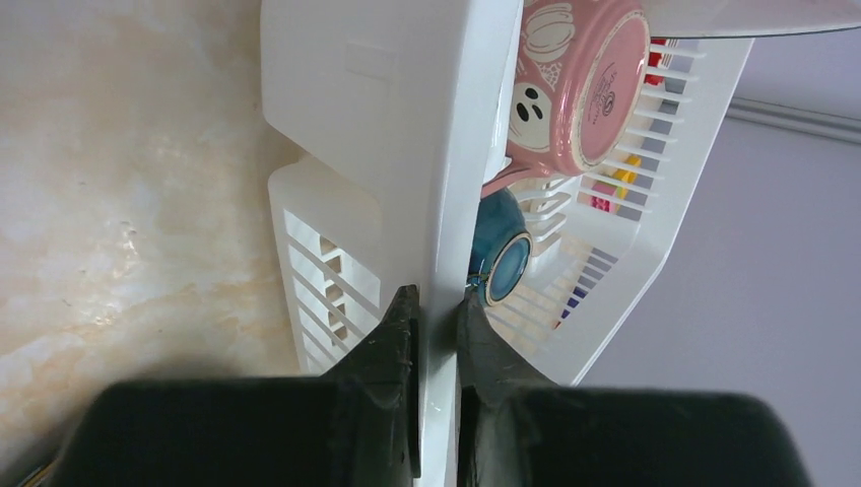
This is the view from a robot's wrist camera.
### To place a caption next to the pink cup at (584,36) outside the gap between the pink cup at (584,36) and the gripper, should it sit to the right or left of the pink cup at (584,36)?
right

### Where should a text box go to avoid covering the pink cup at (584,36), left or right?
left

